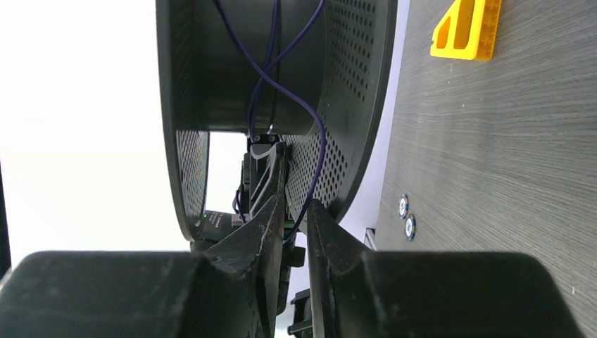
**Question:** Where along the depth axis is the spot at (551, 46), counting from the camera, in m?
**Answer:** 0.212 meters

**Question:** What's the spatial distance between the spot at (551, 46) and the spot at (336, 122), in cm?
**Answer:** 18.9 centimeters

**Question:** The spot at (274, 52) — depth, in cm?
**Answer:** 15.4 centimeters

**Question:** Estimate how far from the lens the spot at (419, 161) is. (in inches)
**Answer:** 17.5 inches

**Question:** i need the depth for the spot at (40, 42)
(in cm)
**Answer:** 68.3 centimeters

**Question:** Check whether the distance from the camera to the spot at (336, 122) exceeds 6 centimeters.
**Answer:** Yes

